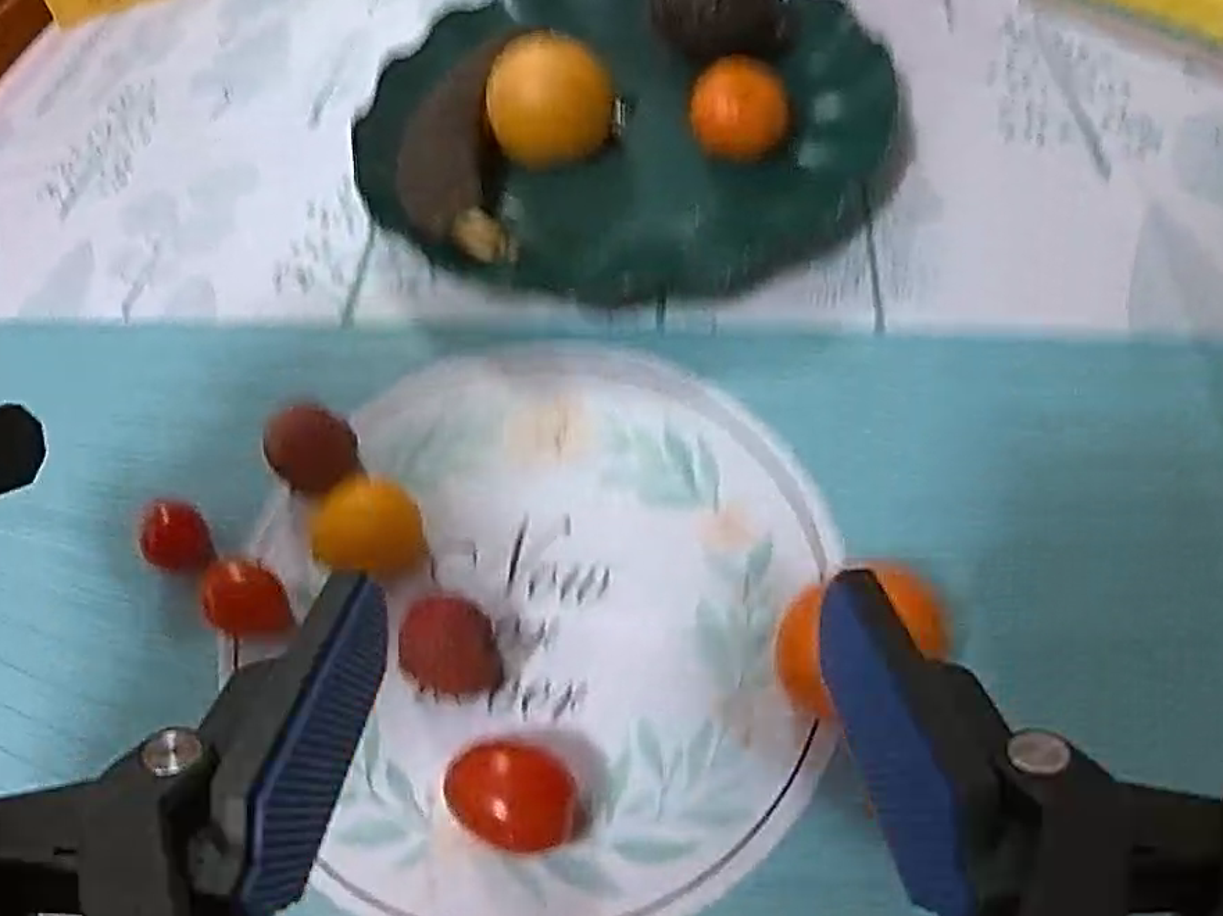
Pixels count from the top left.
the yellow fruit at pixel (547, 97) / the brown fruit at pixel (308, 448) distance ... 0.164 m
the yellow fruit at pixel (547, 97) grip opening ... 0.053 m
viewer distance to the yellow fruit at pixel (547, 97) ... 0.326 m
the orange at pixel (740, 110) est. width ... 0.040 m
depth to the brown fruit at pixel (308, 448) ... 0.269 m
